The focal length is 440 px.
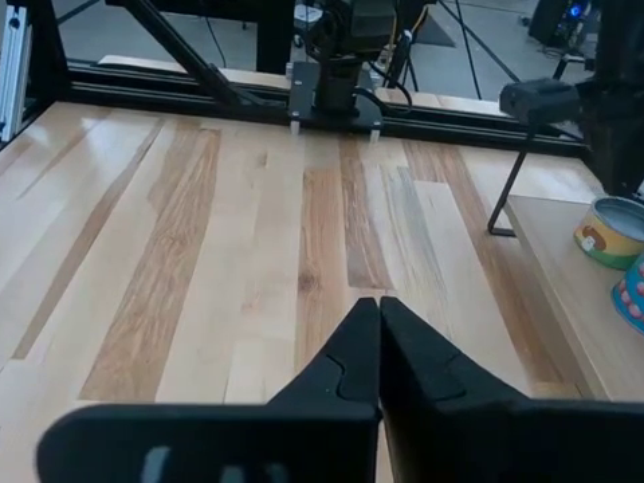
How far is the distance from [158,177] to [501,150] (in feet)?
1.521

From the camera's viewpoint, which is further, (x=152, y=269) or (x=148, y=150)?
(x=148, y=150)

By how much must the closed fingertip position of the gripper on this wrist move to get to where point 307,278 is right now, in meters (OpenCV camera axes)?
(-0.026, 0.013, 0.279)

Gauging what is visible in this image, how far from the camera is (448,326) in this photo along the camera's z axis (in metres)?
0.362

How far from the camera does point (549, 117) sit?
30.7 centimetres

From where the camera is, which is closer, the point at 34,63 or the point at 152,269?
the point at 152,269

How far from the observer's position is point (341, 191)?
1.644 feet

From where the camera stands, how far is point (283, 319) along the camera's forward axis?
1.150 ft

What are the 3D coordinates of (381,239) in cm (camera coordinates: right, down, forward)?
(6.0, -0.2, 44.2)

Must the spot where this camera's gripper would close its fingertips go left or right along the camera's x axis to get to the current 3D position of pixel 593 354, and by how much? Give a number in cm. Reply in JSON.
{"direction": "right", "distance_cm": 17.7}

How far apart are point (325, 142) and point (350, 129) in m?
0.042

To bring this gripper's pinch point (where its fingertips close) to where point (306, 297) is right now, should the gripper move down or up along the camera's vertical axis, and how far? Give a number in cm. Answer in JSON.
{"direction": "down", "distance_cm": 2.7}

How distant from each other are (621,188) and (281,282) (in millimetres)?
284

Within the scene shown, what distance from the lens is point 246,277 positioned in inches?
15.02

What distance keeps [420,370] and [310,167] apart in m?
0.477

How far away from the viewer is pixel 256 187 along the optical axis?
489 millimetres

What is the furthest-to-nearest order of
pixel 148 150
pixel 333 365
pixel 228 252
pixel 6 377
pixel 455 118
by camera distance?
pixel 455 118, pixel 148 150, pixel 228 252, pixel 6 377, pixel 333 365

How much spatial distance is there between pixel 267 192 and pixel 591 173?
45.8 centimetres

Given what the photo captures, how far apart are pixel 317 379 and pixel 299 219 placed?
39.0 centimetres

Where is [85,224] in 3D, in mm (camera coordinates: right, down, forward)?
(-220, -15, 411)

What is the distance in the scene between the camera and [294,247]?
41.8 centimetres

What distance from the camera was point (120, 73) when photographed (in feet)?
2.087

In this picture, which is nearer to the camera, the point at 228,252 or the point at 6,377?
the point at 6,377

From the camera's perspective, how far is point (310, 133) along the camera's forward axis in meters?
0.600

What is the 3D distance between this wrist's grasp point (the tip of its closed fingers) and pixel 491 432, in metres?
0.064

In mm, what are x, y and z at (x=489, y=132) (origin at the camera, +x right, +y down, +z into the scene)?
(243, -159, 631)

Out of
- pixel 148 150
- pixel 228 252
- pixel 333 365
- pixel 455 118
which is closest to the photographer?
pixel 333 365
